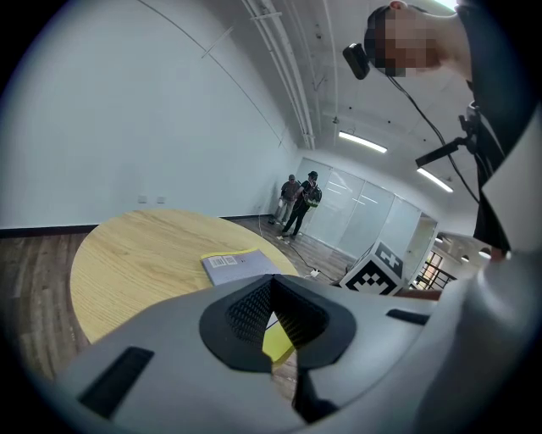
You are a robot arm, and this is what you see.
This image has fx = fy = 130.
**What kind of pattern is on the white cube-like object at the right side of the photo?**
It has a black and white pattern of squares, like a fiducial marker.

**Which one is more distant from the lens: point x=390, y=220 or point x=180, y=275?**
Point x=390, y=220

**camera to point x=366, y=233 distance pls
Give it in m. No need to be exact.**
3.4 metres

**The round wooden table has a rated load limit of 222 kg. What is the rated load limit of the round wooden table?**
222 kg

**Give me the range from the camera to point x=190, y=278. Give it in m. No need to be exact.**
0.2 metres

**What is the depth value of the spot seen at x=237, y=266? Give it in m. No need to be exact.**
0.3 metres

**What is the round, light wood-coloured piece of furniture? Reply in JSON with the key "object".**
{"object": "table"}

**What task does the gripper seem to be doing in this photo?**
It seems to be reaching for or handling the book-like items at the edge of the round table.

